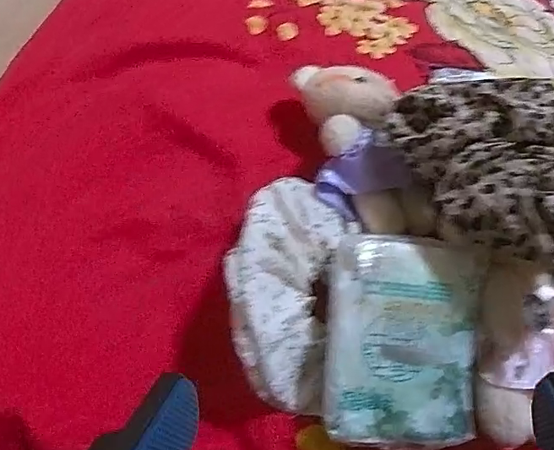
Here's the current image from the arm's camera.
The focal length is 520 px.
How far is pixel x=73, y=178 from where the picture was taken?
Answer:
approximately 24.4cm
How far is pixel x=406, y=246 from where the picture was taken?
Answer:
approximately 18.4cm
How far is pixel x=503, y=442 from where the picture was taken?
Answer:
approximately 16.8cm
How far is pixel x=402, y=121 from where the picture was taken?
Answer:
approximately 21.3cm
How far is pixel x=417, y=396 from where the picture was taken?
Answer:
approximately 16.8cm
How far is pixel x=467, y=250 from where the picture was taken?
Answer:
approximately 18.3cm
How far is it from pixel x=417, y=396 over to pixel x=402, y=121?
Answer:
approximately 11.4cm
